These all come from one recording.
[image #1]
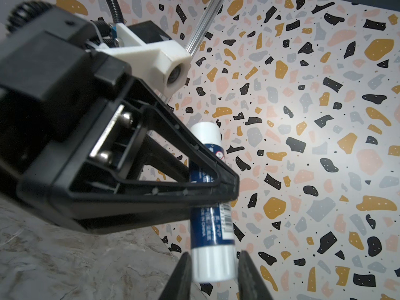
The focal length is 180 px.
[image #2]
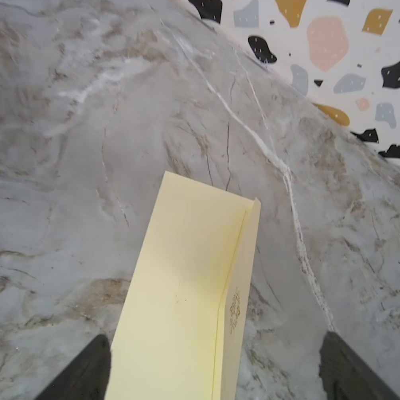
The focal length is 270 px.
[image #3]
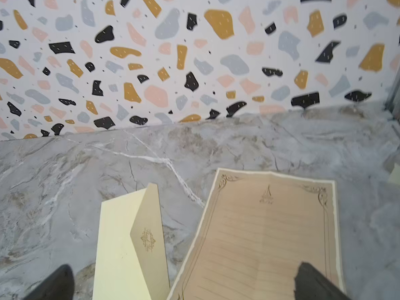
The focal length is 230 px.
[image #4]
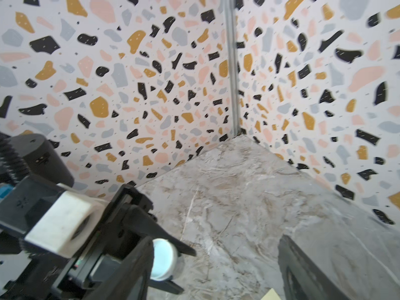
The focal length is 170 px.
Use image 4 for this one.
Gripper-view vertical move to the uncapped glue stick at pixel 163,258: Down
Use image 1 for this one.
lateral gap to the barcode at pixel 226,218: 8mm to the right
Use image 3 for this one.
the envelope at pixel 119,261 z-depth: 341mm
